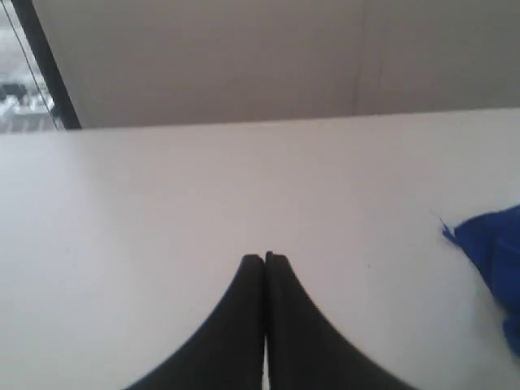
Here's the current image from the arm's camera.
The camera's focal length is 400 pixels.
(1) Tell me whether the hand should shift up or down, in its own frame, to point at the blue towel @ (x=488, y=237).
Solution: down
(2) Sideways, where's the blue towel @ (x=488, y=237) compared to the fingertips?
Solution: 26.4 centimeters right
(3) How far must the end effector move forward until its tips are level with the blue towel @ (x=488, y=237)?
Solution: 31.2 centimeters
